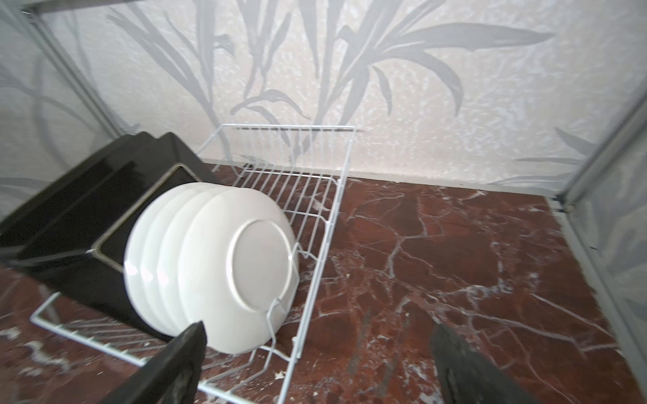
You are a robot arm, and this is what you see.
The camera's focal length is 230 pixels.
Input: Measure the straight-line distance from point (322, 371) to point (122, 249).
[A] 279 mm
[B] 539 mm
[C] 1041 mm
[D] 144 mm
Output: A
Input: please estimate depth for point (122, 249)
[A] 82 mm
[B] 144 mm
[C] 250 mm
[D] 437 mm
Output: C
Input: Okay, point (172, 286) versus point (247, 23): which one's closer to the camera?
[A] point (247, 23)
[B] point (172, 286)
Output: B
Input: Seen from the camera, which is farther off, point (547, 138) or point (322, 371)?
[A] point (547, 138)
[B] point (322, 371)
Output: A
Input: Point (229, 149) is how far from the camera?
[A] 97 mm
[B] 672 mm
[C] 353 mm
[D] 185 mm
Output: B
